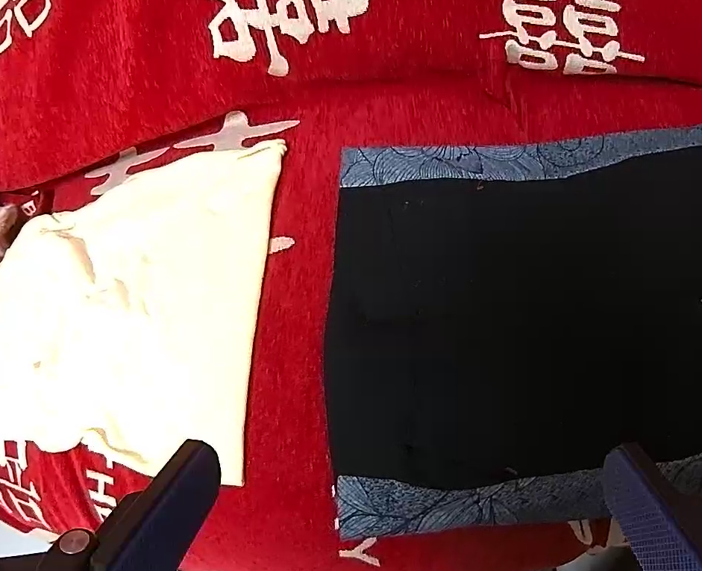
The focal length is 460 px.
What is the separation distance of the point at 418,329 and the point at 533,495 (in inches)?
5.90

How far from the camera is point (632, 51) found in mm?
419

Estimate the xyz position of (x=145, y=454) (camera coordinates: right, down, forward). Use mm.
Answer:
(-190, 149, 369)

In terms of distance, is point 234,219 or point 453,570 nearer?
point 453,570

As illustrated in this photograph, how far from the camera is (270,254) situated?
0.427m

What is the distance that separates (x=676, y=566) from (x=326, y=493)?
306 mm

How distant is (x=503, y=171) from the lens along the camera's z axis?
16.13 inches

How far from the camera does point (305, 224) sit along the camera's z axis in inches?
17.13

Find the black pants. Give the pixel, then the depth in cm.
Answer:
(554, 317), 32.2 cm

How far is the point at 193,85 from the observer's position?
0.510 m

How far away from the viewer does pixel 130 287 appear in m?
0.441

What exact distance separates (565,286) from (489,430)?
0.421ft

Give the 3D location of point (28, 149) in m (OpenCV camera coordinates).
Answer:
(-0.483, -0.204, 0.538)

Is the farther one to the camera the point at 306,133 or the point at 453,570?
the point at 306,133

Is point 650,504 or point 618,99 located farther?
point 618,99

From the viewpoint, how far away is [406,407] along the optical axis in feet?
1.036

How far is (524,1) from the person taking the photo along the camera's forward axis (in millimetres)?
405

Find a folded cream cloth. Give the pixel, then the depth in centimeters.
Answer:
(129,317), 42.6 centimeters

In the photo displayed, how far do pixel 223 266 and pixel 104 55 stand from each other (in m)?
0.326
